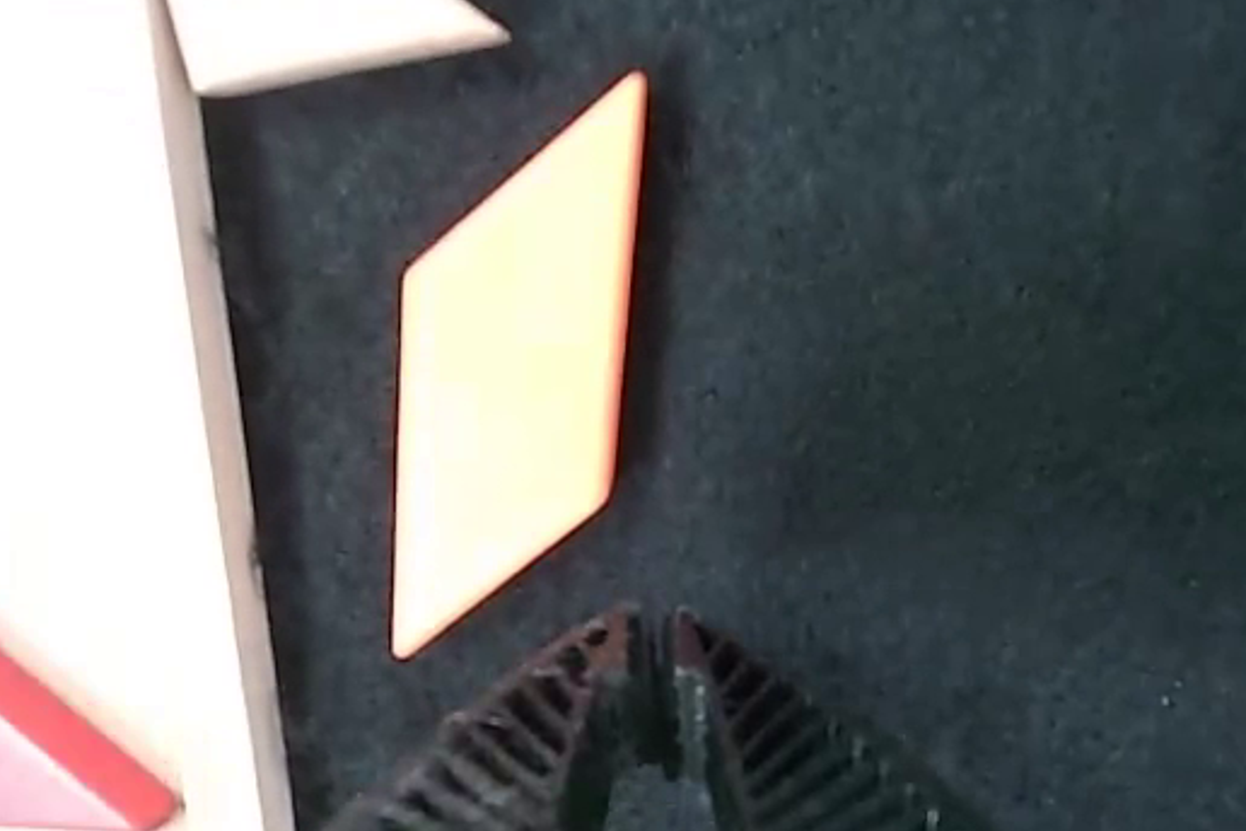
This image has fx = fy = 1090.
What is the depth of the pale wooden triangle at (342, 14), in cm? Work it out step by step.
Real size ~ 3.5 cm
Opposite edges: (170, 14), (486, 14)
Size in the image = 486 - 170 = 316 px
Depth = focal length * real size / size in the image = 1090 * 3.5 / 316 = 12.1 cm
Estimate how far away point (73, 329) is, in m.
0.135
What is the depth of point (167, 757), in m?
0.152
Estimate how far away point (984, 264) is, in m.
0.133
